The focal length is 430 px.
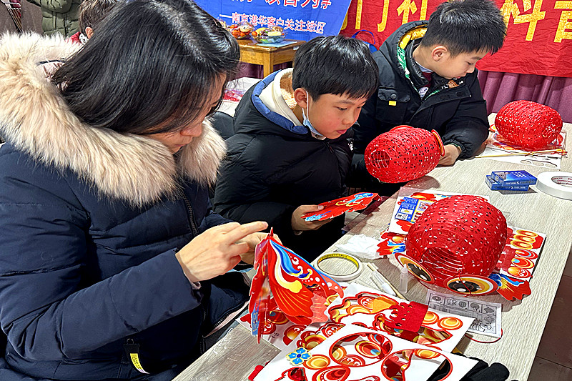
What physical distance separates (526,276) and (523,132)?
87 cm

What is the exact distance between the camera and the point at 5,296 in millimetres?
692

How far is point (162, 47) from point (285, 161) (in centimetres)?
69

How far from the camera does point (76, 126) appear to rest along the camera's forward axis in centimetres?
72

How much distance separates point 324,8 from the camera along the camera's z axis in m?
3.46

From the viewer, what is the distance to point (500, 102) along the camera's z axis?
307 centimetres

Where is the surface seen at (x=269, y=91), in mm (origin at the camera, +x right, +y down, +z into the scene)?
(-50, -310, 1344)

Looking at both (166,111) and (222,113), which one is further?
(222,113)

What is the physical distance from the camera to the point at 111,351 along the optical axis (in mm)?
847

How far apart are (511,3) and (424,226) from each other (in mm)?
2551

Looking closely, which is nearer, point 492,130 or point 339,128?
point 339,128

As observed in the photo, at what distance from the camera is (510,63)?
9.60 ft

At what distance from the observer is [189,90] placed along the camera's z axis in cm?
71

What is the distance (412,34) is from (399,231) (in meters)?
1.07

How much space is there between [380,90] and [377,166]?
55cm

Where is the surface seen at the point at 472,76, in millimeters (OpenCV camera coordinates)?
(791, -484, 1825)

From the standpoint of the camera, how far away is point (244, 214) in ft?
4.25

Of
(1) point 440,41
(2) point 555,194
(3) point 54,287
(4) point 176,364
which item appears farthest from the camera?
(1) point 440,41

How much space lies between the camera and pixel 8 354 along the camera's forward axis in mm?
856

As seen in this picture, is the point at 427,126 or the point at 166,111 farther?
the point at 427,126

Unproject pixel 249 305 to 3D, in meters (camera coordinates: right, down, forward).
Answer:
(-0.06, 0.19, 0.73)

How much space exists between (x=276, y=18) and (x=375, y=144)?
272 cm

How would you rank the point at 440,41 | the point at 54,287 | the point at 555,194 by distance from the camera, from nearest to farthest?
the point at 54,287 < the point at 555,194 < the point at 440,41
